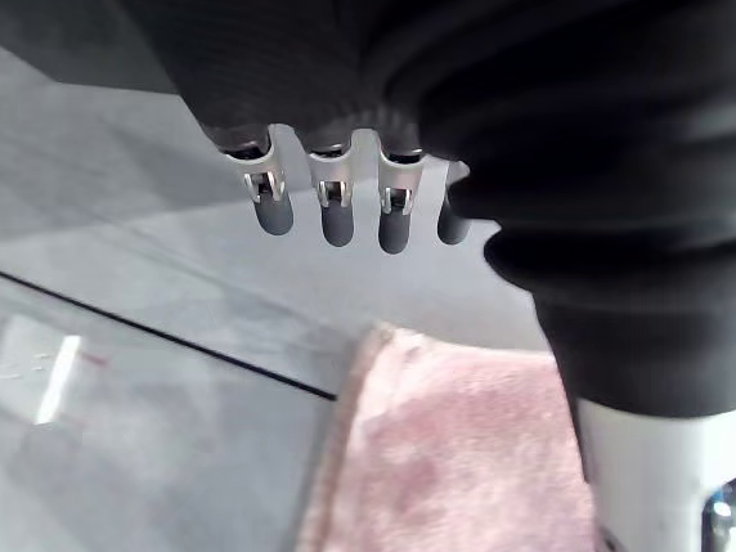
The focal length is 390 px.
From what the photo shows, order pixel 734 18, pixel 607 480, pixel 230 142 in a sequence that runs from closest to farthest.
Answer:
pixel 734 18, pixel 607 480, pixel 230 142

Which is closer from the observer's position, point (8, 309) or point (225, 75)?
point (225, 75)

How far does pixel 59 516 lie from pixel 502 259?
19.07 inches

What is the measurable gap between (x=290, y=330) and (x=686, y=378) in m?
0.288

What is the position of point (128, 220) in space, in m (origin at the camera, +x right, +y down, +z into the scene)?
(-0.232, -0.053, 0.391)

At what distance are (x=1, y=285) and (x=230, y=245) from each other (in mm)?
294

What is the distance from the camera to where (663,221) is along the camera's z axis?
0.143 feet

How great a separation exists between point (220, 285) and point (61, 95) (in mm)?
319

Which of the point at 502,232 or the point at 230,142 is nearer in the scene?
the point at 502,232

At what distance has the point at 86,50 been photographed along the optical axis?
37.2cm

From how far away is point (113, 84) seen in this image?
420 mm

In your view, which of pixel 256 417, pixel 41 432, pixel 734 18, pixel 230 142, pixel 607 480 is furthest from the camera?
pixel 41 432

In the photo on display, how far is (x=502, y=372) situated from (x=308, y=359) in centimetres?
15.9

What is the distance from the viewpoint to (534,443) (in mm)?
191

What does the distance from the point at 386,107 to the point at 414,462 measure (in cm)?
19.3

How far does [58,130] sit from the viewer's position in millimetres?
444

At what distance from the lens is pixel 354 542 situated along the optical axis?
0.699ft

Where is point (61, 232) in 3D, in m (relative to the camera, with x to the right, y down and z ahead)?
(-0.317, -0.045, 0.419)

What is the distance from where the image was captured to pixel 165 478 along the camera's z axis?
1.096ft

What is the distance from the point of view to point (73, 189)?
422mm

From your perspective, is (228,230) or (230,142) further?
(228,230)

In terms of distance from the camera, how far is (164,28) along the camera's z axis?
6.7 centimetres

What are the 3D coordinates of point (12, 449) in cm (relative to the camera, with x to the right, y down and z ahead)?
(-35.3, 17.3, 39.8)
